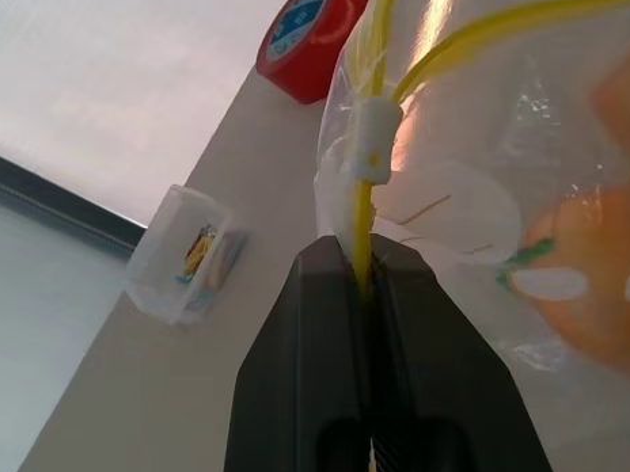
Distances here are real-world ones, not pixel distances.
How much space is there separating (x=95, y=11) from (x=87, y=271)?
15.47 inches

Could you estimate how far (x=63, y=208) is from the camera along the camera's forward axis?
0.78 metres

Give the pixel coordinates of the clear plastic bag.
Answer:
[477, 152]

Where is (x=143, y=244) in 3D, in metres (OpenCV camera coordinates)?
(-0.153, 0.008, 0.471)

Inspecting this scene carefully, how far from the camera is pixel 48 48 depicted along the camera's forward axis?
0.70 m

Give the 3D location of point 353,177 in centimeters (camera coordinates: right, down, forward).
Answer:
(0.6, -0.9, 8.3)

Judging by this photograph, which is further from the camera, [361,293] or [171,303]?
[171,303]

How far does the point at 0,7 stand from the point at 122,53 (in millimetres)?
161

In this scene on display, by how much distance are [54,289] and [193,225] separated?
1.631ft

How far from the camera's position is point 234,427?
0.06m

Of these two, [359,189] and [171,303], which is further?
[171,303]

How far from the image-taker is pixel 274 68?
16.75 inches

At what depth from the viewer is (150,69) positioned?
30.11 inches

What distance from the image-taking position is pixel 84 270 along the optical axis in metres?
0.83

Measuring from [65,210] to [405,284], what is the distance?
2.627 ft

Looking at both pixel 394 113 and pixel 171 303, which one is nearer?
pixel 394 113

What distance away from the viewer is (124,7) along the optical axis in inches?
28.31

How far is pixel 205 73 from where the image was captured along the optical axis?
802 mm
